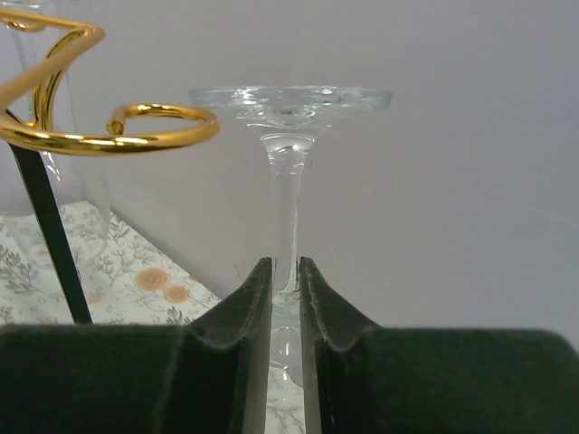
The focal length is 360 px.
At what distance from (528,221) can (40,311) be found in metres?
0.448

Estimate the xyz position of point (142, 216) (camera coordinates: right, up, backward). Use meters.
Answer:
(-0.209, 0.006, -0.504)

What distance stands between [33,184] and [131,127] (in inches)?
11.29

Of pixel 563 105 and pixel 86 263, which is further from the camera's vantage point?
pixel 86 263

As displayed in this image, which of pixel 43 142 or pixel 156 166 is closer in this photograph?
pixel 43 142

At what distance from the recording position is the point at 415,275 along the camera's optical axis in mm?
281

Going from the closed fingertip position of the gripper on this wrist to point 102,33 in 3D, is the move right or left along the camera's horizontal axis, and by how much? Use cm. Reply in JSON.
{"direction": "left", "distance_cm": 8.5}

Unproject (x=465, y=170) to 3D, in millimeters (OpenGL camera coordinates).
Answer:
(117, 34, -235)

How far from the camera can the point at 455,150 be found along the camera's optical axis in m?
0.234

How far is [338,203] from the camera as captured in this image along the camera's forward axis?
303mm

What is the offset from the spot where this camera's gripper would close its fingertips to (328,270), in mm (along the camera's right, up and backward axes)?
(38, -27, -183)

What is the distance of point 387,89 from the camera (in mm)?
246

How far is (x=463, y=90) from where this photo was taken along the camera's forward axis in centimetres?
22.0

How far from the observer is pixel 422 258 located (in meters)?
0.273

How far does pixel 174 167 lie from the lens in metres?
0.423

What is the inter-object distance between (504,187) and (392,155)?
0.077 metres

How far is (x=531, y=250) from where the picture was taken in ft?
0.742

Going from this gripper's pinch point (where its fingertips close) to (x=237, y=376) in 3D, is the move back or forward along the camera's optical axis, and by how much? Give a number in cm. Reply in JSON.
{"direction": "back", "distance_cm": 9.8}

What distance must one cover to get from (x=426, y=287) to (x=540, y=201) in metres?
0.102

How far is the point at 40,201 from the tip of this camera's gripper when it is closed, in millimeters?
138

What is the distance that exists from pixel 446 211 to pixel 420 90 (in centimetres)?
8.5

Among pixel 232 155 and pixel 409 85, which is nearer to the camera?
pixel 409 85

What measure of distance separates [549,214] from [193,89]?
32.4cm

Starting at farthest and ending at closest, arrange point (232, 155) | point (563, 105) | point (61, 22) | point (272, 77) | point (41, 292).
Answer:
1. point (41, 292)
2. point (232, 155)
3. point (272, 77)
4. point (563, 105)
5. point (61, 22)

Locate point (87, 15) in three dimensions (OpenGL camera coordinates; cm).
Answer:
(-24.5, 24.8, -42.5)

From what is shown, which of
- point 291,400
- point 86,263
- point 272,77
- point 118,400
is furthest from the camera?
point 86,263

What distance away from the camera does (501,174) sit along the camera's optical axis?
0.731 ft
